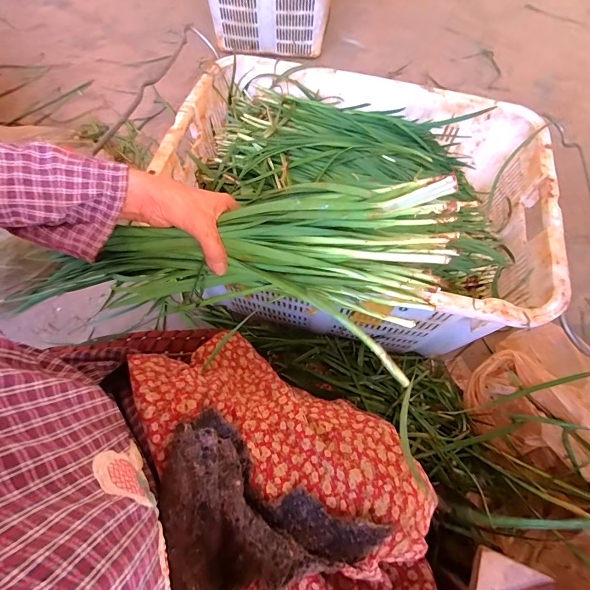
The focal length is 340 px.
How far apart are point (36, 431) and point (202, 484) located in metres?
0.154

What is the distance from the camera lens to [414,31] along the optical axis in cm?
148.6

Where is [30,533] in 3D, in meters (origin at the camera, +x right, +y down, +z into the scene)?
(-0.117, 0.106, 0.149)

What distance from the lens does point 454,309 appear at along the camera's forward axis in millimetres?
475

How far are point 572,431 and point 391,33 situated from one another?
162.7cm

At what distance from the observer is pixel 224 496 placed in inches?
12.10

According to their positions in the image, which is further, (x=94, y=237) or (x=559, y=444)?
(x=559, y=444)

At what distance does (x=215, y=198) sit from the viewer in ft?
1.197

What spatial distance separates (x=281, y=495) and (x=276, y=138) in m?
0.580

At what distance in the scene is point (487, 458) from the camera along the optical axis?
26.76 inches

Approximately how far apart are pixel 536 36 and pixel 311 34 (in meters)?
1.084

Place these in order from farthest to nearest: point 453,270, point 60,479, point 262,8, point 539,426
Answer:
point 262,8, point 539,426, point 453,270, point 60,479

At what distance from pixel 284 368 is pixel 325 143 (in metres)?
0.474

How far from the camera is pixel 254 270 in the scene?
1.213 feet

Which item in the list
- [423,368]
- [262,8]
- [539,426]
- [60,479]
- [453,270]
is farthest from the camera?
[262,8]

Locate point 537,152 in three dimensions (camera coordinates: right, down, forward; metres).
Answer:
(0.463, -0.273, 0.640)

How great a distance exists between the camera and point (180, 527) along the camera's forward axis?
29.4cm

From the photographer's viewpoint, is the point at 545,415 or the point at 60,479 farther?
the point at 545,415

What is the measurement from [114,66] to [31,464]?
1619 mm

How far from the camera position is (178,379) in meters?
0.391

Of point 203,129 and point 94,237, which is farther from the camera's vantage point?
point 203,129

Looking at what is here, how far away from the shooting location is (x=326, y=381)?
74.4 cm

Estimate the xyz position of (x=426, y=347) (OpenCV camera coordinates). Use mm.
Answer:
(279, 112, 714)
